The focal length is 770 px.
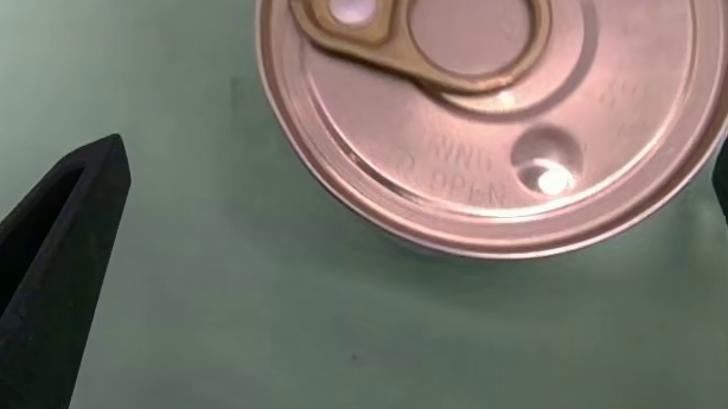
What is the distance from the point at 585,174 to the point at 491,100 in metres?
0.016

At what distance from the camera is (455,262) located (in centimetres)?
13.7

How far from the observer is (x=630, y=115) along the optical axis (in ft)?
0.339

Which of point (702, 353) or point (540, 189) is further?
point (702, 353)

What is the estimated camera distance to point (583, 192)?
103 mm

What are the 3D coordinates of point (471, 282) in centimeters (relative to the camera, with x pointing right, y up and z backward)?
(1.9, -1.4, -13.7)

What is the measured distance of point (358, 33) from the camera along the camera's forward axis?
4.18 inches

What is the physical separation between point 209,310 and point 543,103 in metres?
0.070

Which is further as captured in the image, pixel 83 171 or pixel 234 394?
pixel 234 394

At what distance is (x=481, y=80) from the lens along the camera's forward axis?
0.104 m

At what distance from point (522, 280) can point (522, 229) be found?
0.036 meters

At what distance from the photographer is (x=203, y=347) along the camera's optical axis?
0.450ft

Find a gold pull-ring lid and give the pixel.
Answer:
(503, 23)

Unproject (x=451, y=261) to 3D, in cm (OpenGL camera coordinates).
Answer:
(1.5, -1.0, -13.7)

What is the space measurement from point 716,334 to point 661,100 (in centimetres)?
5.1

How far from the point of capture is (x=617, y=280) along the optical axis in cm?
13.5

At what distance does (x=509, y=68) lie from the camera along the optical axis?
4.14 inches
